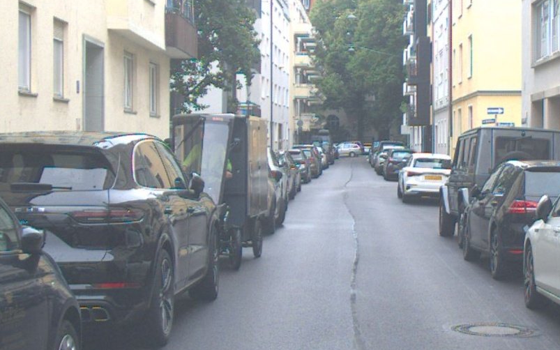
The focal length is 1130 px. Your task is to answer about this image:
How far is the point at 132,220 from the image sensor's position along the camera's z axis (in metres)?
8.45

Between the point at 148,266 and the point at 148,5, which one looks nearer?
the point at 148,266

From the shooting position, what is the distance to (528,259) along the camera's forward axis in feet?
38.6

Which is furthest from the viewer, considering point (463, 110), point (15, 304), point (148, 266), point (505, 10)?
point (463, 110)

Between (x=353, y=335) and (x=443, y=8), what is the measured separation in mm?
61322

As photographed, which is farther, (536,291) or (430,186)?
(430,186)

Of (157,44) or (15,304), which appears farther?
(157,44)

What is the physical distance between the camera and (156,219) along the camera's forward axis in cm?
869

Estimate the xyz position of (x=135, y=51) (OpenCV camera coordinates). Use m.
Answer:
(-3.90, -3.21, 30.88)

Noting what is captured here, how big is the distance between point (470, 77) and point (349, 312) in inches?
1799

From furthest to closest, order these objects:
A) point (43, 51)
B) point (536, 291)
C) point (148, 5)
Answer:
point (148, 5) > point (43, 51) > point (536, 291)

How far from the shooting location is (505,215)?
13616 mm

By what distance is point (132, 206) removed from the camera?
332 inches

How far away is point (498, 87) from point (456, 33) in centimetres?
1081

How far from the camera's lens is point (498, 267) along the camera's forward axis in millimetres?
13555

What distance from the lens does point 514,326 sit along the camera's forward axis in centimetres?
983

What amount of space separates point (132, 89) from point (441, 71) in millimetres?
43456

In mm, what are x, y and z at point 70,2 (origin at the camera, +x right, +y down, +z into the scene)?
(-4289, -3382, 23430)

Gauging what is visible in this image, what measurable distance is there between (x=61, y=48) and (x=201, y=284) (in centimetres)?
1275

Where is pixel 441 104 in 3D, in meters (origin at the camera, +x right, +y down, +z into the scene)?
(10.45, -4.36, 72.12)

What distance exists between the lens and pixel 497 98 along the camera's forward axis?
51.4 metres

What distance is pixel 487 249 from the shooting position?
1526 centimetres

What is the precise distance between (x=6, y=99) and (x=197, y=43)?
60.6 ft
